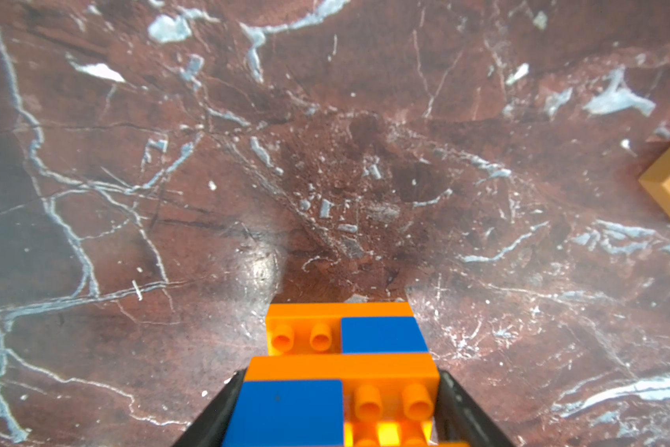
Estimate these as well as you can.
Query: If the lego @ (390, 384) rolls and bumps the blue square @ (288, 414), does the blue square get pushed right or left as the camera sees it?
Result: Left
Query: If the frame were rotated by one half-turn, where would the blue square sit relative to the lego @ (390, 384), right or left?
Result: Right
